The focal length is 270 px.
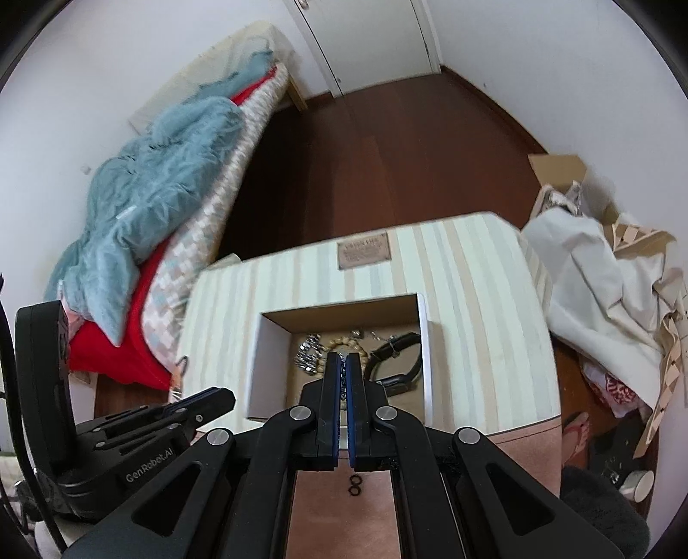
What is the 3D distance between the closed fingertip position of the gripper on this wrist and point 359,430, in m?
0.055

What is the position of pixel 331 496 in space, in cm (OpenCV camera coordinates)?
(-1.2, 22.9, 23.3)

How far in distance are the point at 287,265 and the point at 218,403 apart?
10.67 inches

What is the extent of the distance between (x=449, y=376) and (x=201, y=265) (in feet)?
1.860

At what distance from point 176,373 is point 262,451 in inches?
17.55

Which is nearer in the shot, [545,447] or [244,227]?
[545,447]

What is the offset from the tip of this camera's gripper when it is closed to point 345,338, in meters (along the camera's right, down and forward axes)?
(0.002, 0.017, 0.181)

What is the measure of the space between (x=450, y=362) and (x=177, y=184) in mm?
723

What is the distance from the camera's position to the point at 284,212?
1185mm

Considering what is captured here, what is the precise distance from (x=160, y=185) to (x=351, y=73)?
1.852m

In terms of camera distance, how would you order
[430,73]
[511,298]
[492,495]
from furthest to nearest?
1. [430,73]
2. [511,298]
3. [492,495]

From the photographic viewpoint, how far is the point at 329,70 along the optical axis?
1547 mm

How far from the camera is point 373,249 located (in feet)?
1.187

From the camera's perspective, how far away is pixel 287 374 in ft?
1.053

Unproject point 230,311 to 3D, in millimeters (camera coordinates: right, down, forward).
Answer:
(-184, 32, 409)

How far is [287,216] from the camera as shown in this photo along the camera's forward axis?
116.3cm

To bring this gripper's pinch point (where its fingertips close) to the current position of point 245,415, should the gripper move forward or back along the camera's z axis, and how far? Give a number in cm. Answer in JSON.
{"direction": "forward", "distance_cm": 11.0}

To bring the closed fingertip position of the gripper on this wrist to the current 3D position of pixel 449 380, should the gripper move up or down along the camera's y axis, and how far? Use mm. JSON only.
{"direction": "down", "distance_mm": 56}

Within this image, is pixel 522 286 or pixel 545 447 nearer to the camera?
pixel 545 447

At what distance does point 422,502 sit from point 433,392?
0.231 metres

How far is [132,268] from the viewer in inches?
17.74

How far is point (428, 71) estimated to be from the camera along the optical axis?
1521mm

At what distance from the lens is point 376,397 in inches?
3.62

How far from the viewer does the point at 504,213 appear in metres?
0.806

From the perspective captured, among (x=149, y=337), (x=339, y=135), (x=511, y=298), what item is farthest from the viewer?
(x=339, y=135)

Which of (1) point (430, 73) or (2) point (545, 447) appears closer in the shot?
(2) point (545, 447)

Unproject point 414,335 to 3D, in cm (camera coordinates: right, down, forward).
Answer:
(7.7, 4.6, 27.4)
